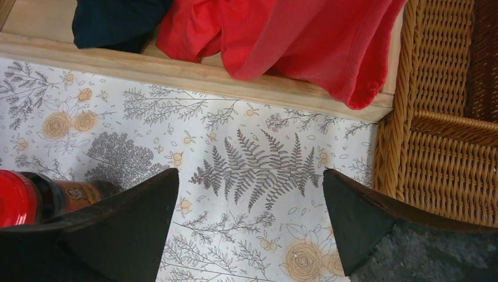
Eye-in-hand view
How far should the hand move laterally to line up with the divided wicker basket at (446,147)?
Right: 0.228 m.

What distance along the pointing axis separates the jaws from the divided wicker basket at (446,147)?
0.104 m.

